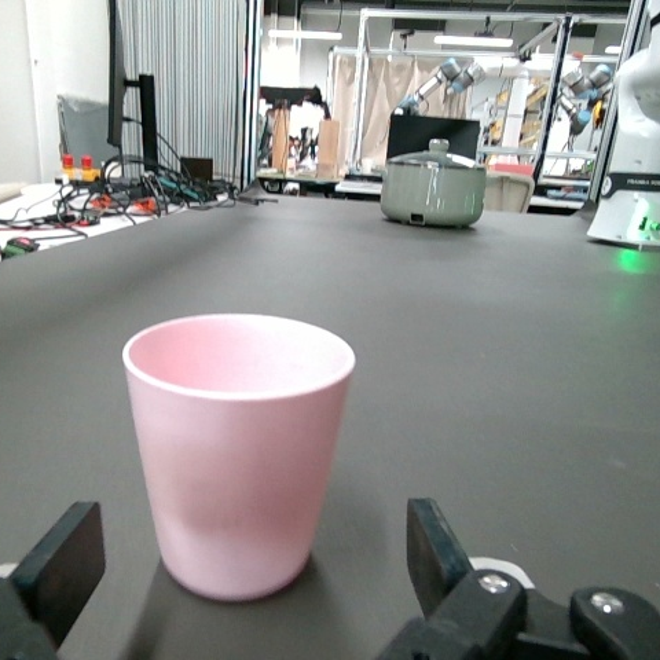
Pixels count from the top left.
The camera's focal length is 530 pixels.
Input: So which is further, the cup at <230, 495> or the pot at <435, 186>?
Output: the pot
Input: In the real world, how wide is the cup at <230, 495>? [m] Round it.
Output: about 0.06m
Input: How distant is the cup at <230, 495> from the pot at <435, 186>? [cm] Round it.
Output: about 116cm
